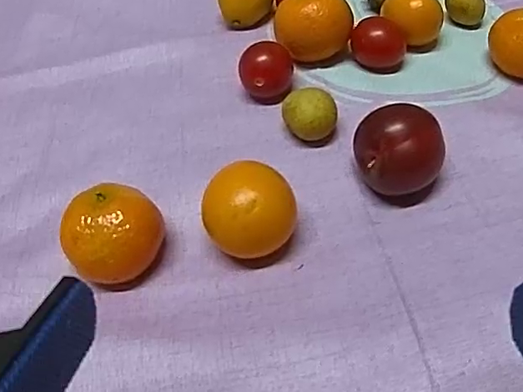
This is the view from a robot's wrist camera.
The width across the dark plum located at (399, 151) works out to 37 mm.
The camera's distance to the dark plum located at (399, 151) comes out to 198 mm.
